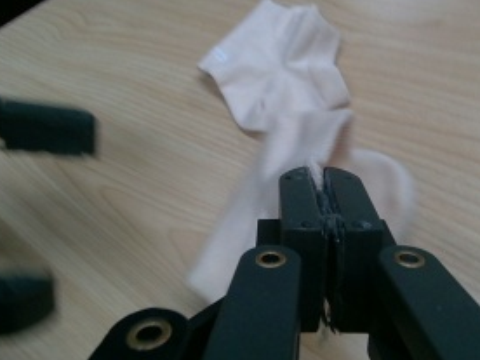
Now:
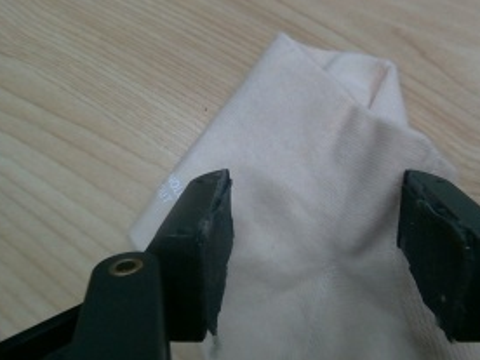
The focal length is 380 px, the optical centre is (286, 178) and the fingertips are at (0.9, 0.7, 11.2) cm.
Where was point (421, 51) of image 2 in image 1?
[334, 3]
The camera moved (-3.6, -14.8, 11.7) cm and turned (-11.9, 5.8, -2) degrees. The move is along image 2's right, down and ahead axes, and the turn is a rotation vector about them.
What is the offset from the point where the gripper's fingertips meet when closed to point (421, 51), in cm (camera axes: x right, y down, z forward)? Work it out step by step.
In image 1: (334, 3)
Lens distortion: small
Without the rotation = (334, 3) rotated by (11.9, -5.8, 2) degrees = (307, -101)
Disparity in y = -101 - 51 = -152 px
Pixels from centre = -101 - 178 = -279 px
Depth = (focal length × move down - pixels from centre × move ahead) / disparity = (380 × (-14.8) - (-279) × 11.7) / (-152) = (-5624 - (-3264.3)) / (-152) = -2359.7 / (-152) = 15.5 cm
Right of the camera = (x - centre x) × depth / focal length = (421 - 286) × 15.5 / 380 = 5.5 cm
Down from the camera = (y - centre y) × depth / focal length = (51 - 178) × 15.5 / 380 = -5.2 cm
From the fingertips = (right, down, depth) - fingertips = (5.5, -5.2, 15.5) - (0.9, 0.7, 11.2) = (4.6, -5.9, 4.3) cm
Between the fingers? no
